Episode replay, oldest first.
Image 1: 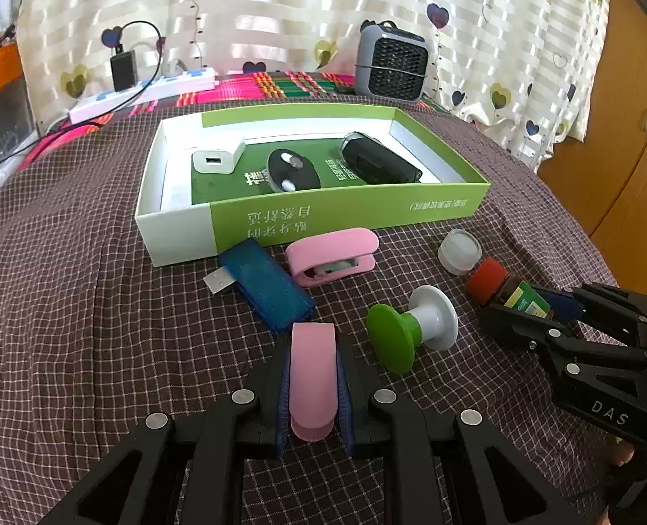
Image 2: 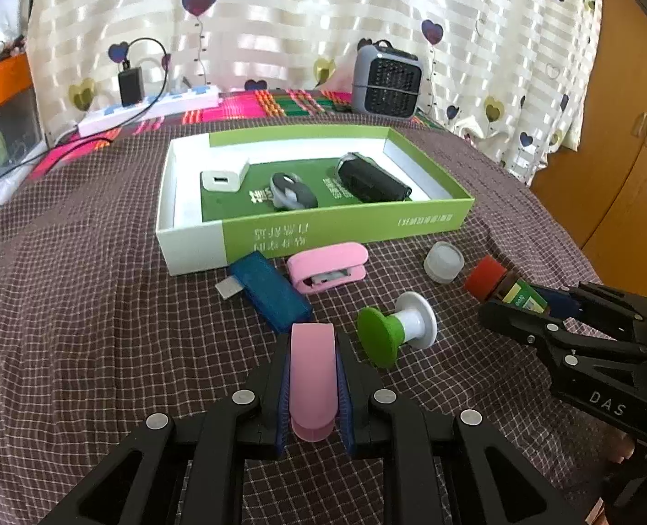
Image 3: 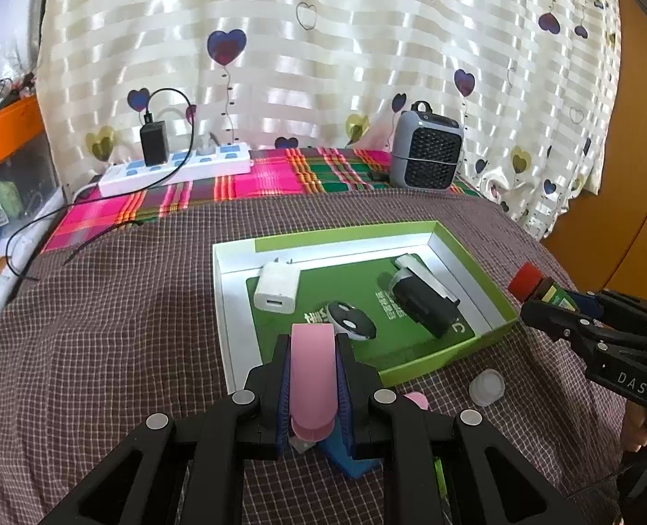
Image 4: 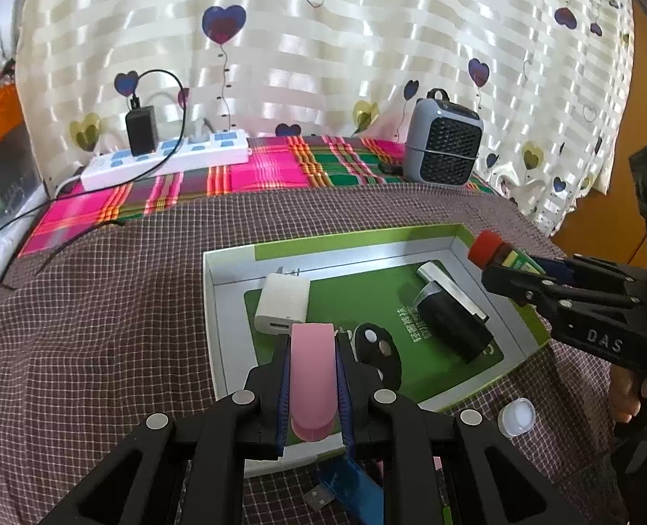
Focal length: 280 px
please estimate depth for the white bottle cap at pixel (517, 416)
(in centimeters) 14
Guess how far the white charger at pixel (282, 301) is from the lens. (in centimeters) 18
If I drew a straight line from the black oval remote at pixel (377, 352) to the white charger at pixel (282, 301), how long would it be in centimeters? 7
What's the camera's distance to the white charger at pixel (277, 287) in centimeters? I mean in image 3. 22
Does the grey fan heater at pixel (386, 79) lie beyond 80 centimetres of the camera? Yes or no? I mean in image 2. No
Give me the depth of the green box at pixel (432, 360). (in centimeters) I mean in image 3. 18
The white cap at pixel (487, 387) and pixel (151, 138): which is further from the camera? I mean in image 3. pixel (151, 138)
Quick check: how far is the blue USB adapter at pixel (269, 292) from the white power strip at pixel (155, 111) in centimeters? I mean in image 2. 41
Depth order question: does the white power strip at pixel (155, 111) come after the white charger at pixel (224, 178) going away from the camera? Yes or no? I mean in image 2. Yes
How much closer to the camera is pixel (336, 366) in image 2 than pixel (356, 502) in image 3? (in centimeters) 2
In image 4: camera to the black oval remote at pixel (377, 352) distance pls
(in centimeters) 16
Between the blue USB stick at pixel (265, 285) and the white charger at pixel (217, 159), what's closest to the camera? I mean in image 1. blue USB stick
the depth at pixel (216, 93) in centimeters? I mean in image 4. 36
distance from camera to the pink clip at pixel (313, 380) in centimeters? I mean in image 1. 10
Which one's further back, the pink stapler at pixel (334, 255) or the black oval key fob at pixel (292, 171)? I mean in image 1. black oval key fob
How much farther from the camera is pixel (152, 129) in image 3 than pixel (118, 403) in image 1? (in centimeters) 24
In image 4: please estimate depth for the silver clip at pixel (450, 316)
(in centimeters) 18
